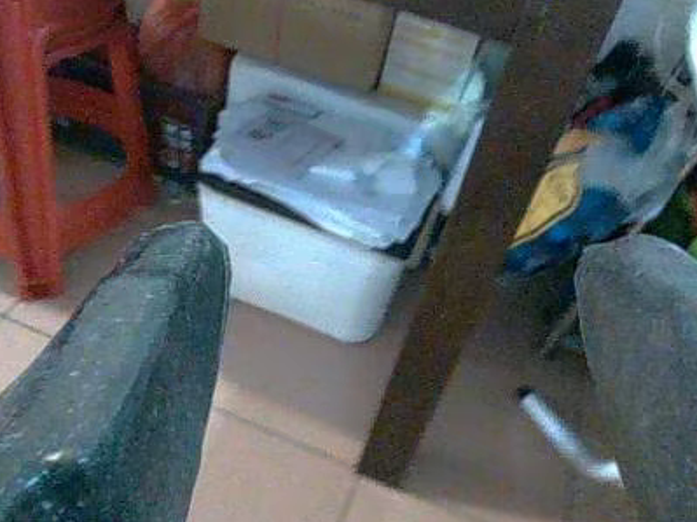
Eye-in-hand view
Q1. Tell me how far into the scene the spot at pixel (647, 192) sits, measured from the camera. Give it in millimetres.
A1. 832 mm.

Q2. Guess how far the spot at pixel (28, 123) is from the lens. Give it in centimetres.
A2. 88.9 cm.

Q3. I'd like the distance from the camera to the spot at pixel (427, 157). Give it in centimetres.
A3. 106.7 cm.

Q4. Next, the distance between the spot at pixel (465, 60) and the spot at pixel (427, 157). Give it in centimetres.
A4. 15.6 cm.

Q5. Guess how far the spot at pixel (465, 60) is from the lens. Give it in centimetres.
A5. 105.2 cm.

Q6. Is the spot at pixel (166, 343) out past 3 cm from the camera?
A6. Yep.

